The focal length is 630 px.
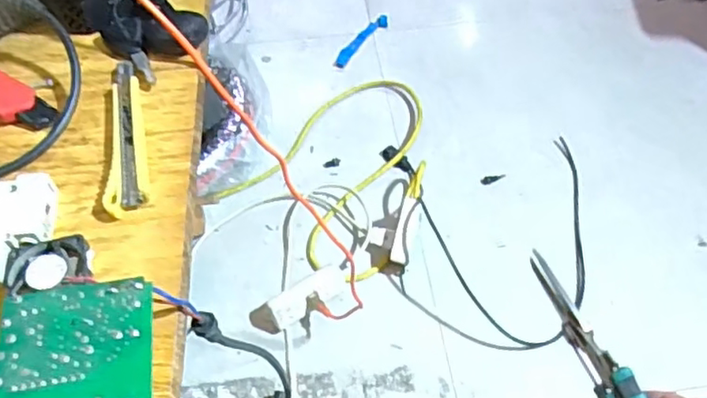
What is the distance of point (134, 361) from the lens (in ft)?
0.925

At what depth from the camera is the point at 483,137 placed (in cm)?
109.0

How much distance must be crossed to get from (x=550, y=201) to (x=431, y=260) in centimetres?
22.7

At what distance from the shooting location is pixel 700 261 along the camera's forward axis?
3.120 feet

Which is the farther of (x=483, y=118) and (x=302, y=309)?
(x=483, y=118)

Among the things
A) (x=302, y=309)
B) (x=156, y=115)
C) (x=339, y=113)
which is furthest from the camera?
(x=339, y=113)

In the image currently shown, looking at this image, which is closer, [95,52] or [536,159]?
[95,52]

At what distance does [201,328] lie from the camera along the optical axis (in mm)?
346

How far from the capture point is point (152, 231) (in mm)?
357

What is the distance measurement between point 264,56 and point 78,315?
998mm

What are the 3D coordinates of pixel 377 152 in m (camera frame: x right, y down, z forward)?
(0.042, -0.081, 1.084)

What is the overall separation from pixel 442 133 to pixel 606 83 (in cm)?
31.9

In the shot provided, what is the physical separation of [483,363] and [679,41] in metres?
0.791

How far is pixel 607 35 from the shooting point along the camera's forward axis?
4.048 feet

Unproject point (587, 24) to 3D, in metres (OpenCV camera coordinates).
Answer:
(0.466, -0.348, 1.261)

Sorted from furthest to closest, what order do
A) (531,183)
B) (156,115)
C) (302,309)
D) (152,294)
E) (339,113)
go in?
(339,113) → (531,183) → (302,309) → (156,115) → (152,294)

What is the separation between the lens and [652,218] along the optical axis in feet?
3.233

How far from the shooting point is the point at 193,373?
2.796 feet

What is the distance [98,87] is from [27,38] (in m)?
0.084

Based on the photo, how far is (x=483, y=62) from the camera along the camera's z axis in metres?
1.195

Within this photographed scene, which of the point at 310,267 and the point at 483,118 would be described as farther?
the point at 483,118

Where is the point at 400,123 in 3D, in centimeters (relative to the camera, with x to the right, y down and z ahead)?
(8.4, -13.4, 111.8)

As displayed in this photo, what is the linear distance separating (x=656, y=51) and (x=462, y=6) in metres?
0.385
